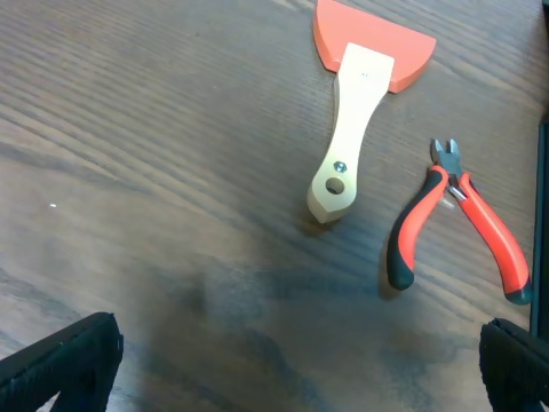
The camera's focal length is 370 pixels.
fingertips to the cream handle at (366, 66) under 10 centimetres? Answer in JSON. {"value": false}
